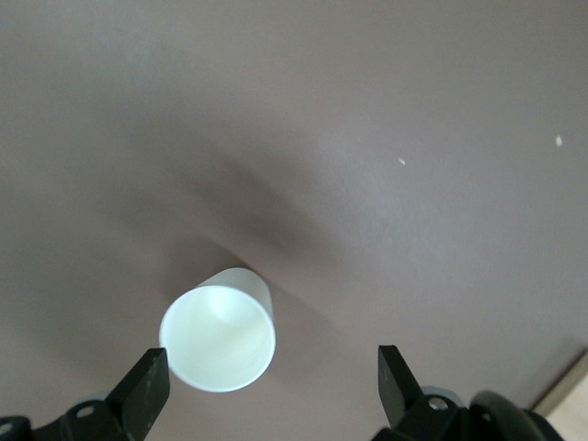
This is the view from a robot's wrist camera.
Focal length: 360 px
### tell me up or down in the wrist image to point at the cup
down

### Give the depth of the cup relative to the camera. In cm, please. Number only.
25.0

### Does the end effector need a leftward or rightward shift to align with the cup?
left

